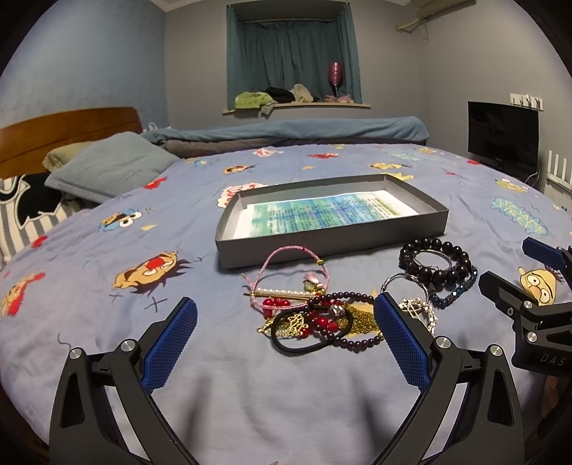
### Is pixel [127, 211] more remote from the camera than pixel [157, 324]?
yes

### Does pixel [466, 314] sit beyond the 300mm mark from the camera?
no

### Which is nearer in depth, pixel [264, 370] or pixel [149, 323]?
pixel [264, 370]

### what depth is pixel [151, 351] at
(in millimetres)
62mm

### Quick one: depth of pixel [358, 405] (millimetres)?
102mm

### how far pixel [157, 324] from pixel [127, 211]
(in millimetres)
500mm

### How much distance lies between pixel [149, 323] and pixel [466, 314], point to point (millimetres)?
277mm

